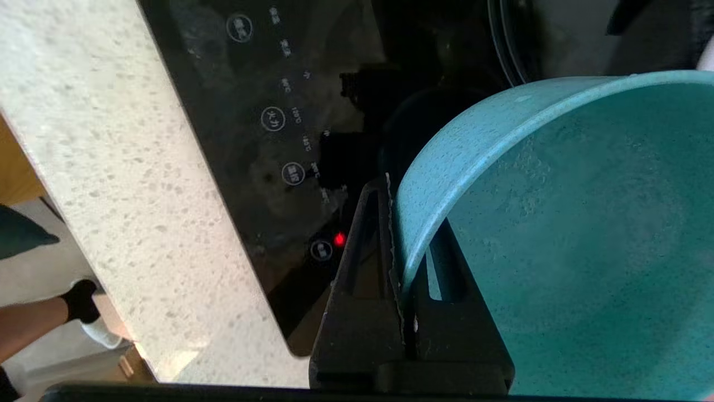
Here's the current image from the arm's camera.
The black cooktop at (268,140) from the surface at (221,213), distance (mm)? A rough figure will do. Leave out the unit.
60

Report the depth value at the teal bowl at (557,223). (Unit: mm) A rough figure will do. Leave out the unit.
169

